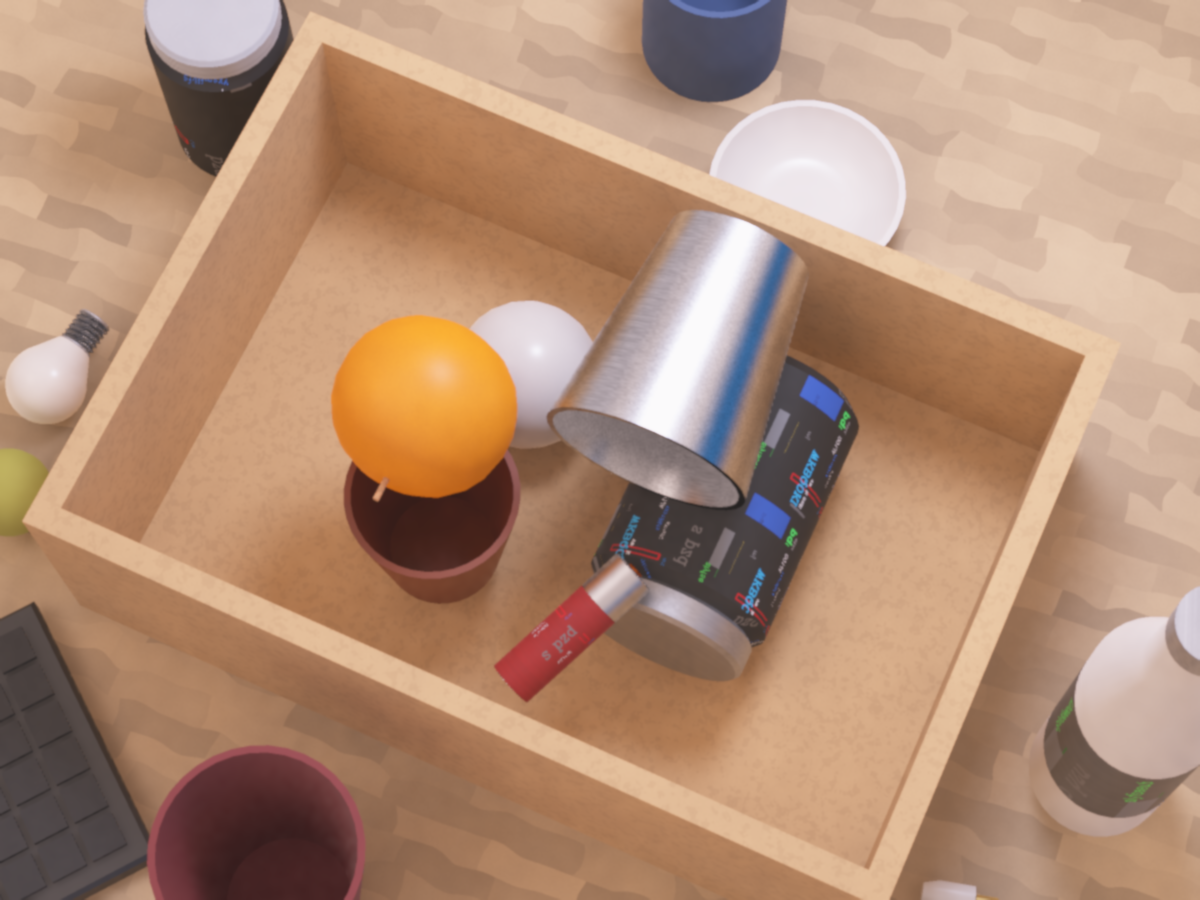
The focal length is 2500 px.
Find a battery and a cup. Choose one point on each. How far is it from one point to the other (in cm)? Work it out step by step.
Battery: pixel (572, 628), depth ≈ 103.2 cm
Cup: pixel (688, 363), depth ≈ 99.2 cm
Difference across the image ≈ 11.8 cm
Depth difference = 103.2 - 99.2 = 4.0 cm
Straight-line distance = √(difference across the image² + depth difference²) = √(11.8² + 4.0²) = 12.5 cm
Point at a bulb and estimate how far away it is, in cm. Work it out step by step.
Position in the image: (55, 372)
Edge pixels: (18, 412), (105, 324)
Size in pixels = √((105 - 18)² + (412 - 324)²) = 124 px
True size ≈ 5.8 cm
Distance = focal length × true size / size in pixels = 2500 × 5.8 / 124 = 116.9 cm
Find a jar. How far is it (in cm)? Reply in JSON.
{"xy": [734, 552], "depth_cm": 105.3}
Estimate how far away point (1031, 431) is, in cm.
113.7
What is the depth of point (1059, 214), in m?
1.20
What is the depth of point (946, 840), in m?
1.09
